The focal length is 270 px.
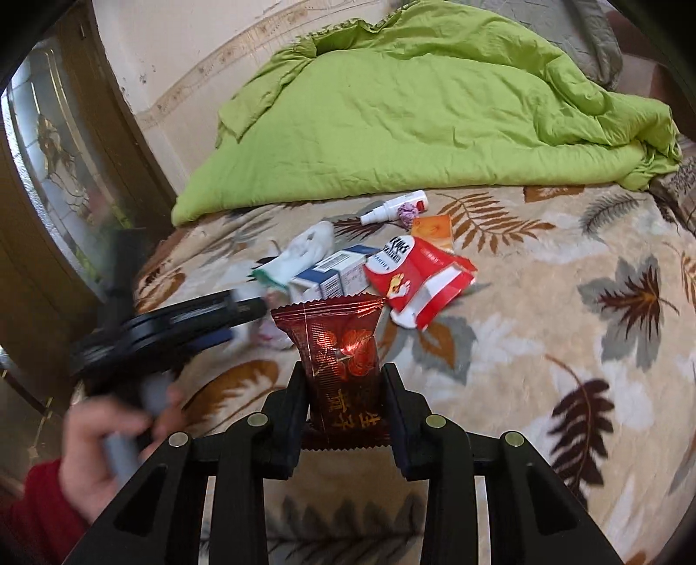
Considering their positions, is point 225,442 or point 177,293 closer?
point 225,442

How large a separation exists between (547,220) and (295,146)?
18.10 inches

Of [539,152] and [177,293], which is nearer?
[539,152]

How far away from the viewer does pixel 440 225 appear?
277 millimetres

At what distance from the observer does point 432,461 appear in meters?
0.06

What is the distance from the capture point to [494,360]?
178 mm

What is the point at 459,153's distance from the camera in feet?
1.18

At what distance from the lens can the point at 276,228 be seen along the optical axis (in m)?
0.45

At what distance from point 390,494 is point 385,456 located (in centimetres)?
2.8

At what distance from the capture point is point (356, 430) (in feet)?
0.33

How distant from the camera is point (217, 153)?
55.8 centimetres

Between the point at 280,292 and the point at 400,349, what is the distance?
0.395 feet

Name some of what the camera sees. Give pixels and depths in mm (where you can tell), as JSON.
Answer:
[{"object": "dark red snack wrapper", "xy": [344, 352], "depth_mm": 106}, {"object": "red sleeve", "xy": [39, 513]}, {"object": "small white spray bottle", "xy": [392, 209], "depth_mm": 345}, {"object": "leaf-patterned blanket", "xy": [544, 304], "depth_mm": 191}, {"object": "crumpled green quilt", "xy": [413, 117], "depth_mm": 394}, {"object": "orange packet", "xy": [435, 230], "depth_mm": 274}]

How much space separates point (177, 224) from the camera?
67.2 cm

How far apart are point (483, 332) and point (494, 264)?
0.287ft

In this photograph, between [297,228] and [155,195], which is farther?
[155,195]

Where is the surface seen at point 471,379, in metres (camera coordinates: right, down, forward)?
(0.094, 0.058, 0.175)

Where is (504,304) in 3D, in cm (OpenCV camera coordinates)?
(14.5, 0.4, 20.9)
